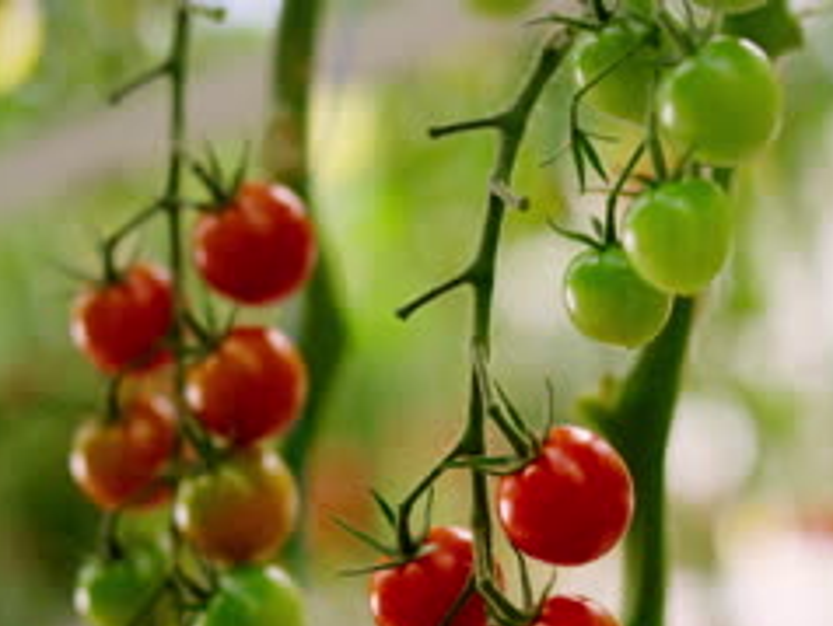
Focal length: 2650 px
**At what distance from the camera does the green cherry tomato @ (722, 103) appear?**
51.7cm

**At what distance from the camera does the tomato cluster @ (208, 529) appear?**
61.5cm

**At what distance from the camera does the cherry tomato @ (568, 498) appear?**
53.6cm

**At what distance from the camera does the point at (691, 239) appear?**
52.4cm

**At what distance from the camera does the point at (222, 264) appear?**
64.4cm

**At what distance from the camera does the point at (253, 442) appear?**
63.4cm

